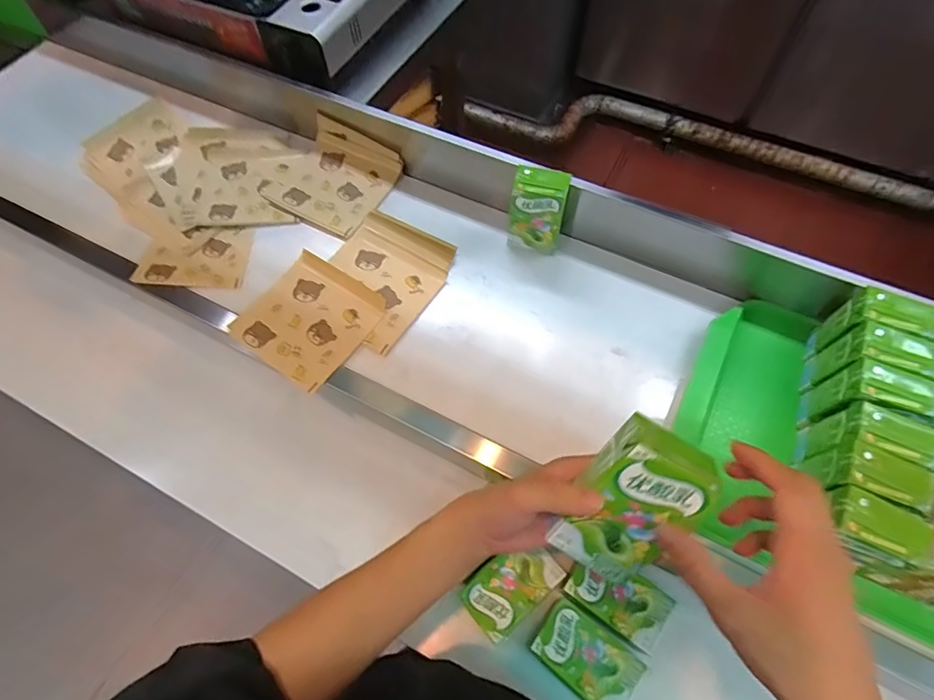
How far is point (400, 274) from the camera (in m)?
0.649
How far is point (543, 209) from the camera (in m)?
0.598
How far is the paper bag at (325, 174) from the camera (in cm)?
73.1
